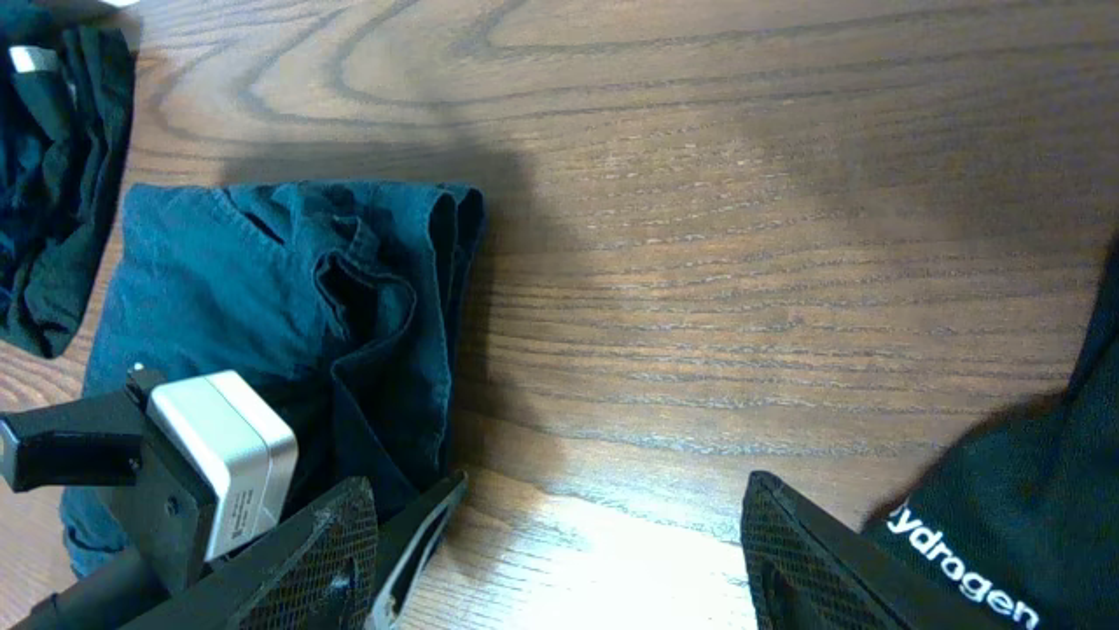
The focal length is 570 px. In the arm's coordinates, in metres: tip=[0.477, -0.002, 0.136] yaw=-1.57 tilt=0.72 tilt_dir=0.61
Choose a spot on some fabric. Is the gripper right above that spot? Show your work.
Fabric: pixel (1004, 527)
Going straight down, the gripper lands at: (721, 449)
Gap right in the picture ≈ 0.086 m
Gap up in the picture ≈ -0.019 m
Picture right, in the arm's axes = (cos(yaw), sin(yaw)) = (cos(-1.57), sin(-1.57)) = (0.001, -1.000)
Picture up, in the arm's axes = (-sin(yaw), cos(yaw)) = (1.000, 0.001)
Move = gap right · picture right + gap up · picture up = 0.086 · (0.001, -1.000) + (-0.019) · (1.000, 0.001) = (-0.019, -0.086) m
Target = tip + move = (0.477, -0.002) + (-0.019, -0.086) = (0.458, -0.088) m
Length of the move = √((-0.019)² + (-0.086)²) = 0.088 m
Lined up (within 0.02 m)? 0.088 ≥ 0.02, so no
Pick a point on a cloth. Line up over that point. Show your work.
Cloth: pixel (289, 282)
Going straight down, the gripper lands at: (721, 449)
Gap right in the picture ≈ -0.180 m
Gap up in the picture ≈ 0.071 m
Picture right, in the arm's axes = (cos(yaw), sin(yaw)) = (cos(-1.57), sin(-1.57)) = (0.001, -1.000)
Picture up, in the arm's axes = (-sin(yaw), cos(yaw)) = (1.000, 0.001)
Move = gap right · picture right + gap up · picture up = -0.180 · (0.001, -1.000) + 0.071 · (1.000, 0.001) = (0.071, 0.180) m
Target = tip + move = (0.477, -0.002) + (0.071, 0.180) = (0.548, 0.178) m
Length of the move = √(0.071² + 0.180²) = 0.193 m
Lined up before moving (within 0.02 m)? 0.193 ≥ 0.02, so no
